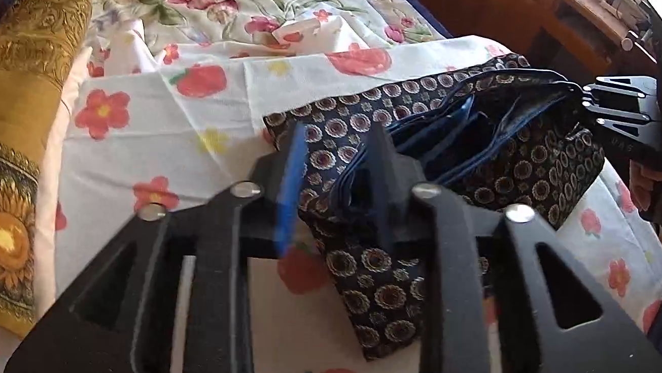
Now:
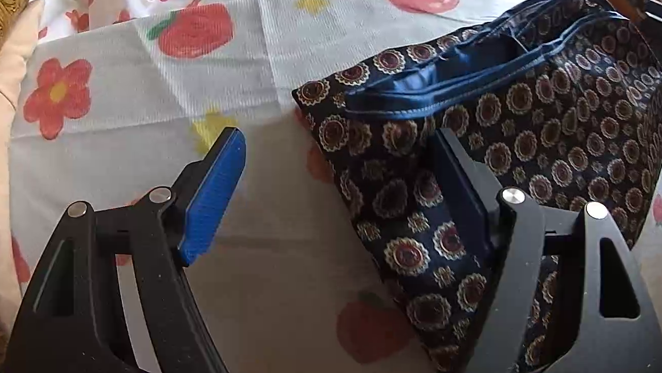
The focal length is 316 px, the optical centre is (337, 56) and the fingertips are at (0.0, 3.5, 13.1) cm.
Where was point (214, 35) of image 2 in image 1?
[214, 85]
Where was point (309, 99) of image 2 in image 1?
[272, 122]
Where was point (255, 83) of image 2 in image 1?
[239, 115]
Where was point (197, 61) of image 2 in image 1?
[202, 100]
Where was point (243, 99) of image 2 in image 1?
[230, 124]
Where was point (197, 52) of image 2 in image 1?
[202, 94]
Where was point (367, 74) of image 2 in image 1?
[310, 110]
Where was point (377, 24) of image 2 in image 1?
[323, 82]
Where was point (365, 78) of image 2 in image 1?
[308, 112]
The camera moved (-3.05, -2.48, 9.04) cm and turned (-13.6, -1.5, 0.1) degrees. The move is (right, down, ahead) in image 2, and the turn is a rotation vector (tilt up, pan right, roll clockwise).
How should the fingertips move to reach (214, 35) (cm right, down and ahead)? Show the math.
Match in image 1: (214, 85)
Lens distortion: too large to triangulate
Estimated depth ≈ 16.9 cm
Right of the camera ≈ -6.9 cm
Down from the camera ≈ -1.2 cm
Offset = (right, down, depth) − fingertips = (-6.9, -1.2, 16.9) − (0.0, 3.5, 13.1) = (-6.9, -4.7, 3.8) cm
Would the fingertips close on that exact spot? no
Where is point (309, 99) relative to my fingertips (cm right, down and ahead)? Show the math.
Match in image 1: (272, 122)
Lens distortion: small
With the camera's turn undone = (272, 122) rotated by (13.6, 1.5, -0.1) degrees = (282, 46)
Shift in y = 46 − 99 = -53 px
Pixels from centre = 46 − 56 = -10 px
Depth = (focal length × move down − pixels from centre × move ahead) / shift = (316 × (-2.48) − (-10) × 9.04) / (-53) = (-783.68 − (-90.4)) / (-53) = -693.28 / (-53) = 13.1 cm
Right of the camera = (x − centre x) × depth / focal length = (309 − 337) × 13.1 / 316 = -1.2 cm
Down from the camera = (y − centre y) × depth / focal length = (99 − 56) × 13.1 / 316 = 1.8 cm
Offset = (right, down, depth) − fingertips = (-1.2, 1.8, 13.1) − (0.0, 3.5, 13.1) = (-1.2, -1.7, 0.0) cm
Would the fingertips close on that exact spot? maybe
